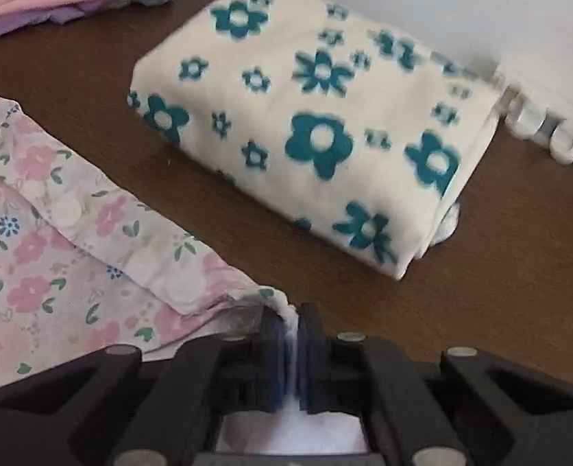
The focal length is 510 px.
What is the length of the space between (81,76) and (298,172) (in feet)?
0.55

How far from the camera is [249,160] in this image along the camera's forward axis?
0.23m

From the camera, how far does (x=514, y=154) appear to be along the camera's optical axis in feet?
1.13

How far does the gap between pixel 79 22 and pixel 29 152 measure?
0.526 feet

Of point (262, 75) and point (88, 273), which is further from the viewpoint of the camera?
point (262, 75)

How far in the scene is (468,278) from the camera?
0.25 metres

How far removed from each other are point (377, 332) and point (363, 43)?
149 mm

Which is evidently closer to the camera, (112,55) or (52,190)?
(52,190)

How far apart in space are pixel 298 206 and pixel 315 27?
0.10 m

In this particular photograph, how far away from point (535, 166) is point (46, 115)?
328 mm

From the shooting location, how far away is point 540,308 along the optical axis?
0.25m

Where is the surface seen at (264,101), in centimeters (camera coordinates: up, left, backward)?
(5.8, 1.0, -22.4)

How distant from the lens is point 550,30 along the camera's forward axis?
13.61 inches

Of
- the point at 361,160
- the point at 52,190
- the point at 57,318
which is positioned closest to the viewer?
the point at 57,318

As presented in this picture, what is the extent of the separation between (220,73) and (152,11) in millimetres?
182

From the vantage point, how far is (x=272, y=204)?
0.24m

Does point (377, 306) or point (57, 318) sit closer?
point (57, 318)

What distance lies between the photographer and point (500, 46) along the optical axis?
1.233 feet

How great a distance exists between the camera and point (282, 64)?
0.24 m

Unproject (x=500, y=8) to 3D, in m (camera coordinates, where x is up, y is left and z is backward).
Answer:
(0.176, -0.172, -0.357)

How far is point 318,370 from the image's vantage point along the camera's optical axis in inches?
3.78

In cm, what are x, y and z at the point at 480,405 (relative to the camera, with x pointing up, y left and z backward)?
(-2.7, -3.0, -7.2)

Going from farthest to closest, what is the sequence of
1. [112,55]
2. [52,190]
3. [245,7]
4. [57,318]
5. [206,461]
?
[112,55] > [245,7] > [52,190] > [57,318] > [206,461]
